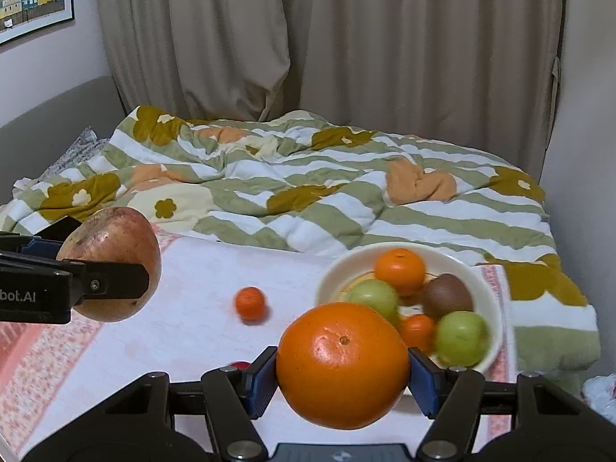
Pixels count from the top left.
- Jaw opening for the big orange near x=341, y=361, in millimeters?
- 49 millimeters
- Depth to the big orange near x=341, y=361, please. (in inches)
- 4.4 inches
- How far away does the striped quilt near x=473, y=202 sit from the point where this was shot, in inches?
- 34.7 inches
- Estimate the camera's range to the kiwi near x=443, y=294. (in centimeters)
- 33.6 centimeters
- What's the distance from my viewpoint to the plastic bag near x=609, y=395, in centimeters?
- 51.6 centimeters
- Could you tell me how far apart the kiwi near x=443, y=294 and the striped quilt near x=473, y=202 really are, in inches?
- 25.6 inches
